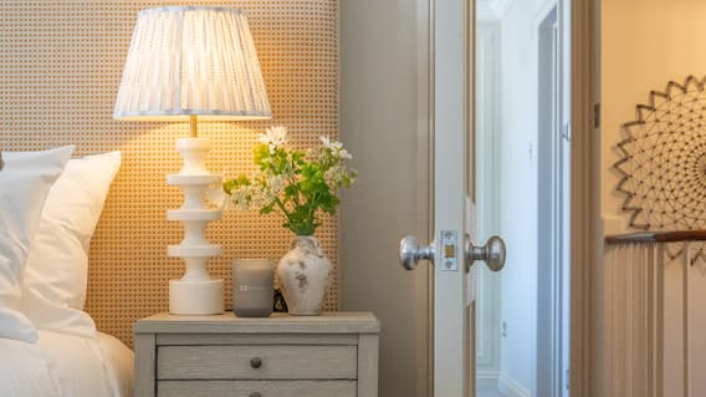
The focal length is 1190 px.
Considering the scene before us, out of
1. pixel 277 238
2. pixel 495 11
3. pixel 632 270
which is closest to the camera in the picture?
pixel 277 238

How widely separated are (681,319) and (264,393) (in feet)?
8.42

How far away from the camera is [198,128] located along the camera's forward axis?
2.73 meters

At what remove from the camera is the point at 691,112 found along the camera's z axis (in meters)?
4.52

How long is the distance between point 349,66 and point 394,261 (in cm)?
47

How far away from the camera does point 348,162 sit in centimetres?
278

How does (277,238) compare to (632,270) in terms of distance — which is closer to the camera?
(277,238)

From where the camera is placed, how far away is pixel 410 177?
9.13 feet

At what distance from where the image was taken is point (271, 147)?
2.51m

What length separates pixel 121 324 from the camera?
2.69 meters

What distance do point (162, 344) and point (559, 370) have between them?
3.51 m

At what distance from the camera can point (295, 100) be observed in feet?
8.89

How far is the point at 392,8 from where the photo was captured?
2.81m

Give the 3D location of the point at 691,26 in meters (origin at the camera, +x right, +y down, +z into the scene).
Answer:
(1.26, -0.64, 4.49)

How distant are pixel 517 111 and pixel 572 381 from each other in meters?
2.46

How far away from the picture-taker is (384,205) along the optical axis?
278 cm

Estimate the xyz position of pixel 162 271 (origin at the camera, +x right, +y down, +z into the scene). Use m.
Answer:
(-0.43, 0.17, 2.69)

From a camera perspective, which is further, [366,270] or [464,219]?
[366,270]

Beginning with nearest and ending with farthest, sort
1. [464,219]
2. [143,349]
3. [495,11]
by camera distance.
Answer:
1. [464,219]
2. [143,349]
3. [495,11]

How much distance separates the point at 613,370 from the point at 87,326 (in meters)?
2.40

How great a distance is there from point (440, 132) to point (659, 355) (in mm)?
2429

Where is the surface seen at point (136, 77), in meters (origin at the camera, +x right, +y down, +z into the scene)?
(-0.45, -0.25, 2.45)

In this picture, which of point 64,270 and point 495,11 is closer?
point 64,270
